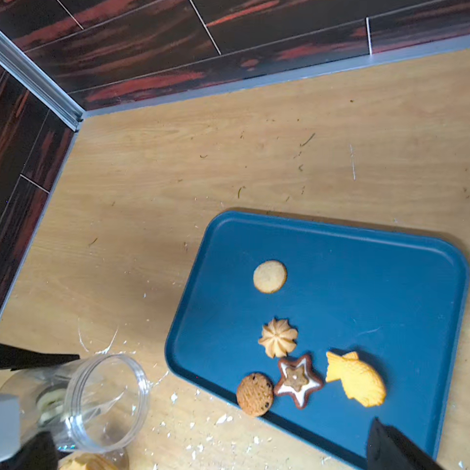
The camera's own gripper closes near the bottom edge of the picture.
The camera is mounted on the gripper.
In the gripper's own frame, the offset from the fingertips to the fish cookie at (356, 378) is 14.0 cm right, 14.8 cm down and 17.3 cm forward.
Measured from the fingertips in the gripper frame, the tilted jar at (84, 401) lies 8.4 cm left, 8.8 cm down and 9.2 cm forward.
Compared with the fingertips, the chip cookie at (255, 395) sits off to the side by 4.9 cm right.
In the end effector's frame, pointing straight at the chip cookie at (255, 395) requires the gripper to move down.
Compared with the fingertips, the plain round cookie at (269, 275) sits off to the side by 7.2 cm right.
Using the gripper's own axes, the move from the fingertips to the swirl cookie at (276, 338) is 7.4 cm right, 15.2 cm down and 23.3 cm forward.
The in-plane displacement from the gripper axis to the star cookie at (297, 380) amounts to 9.0 cm right and 16.9 cm down.
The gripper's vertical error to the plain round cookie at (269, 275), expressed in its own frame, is 10.9 cm down.
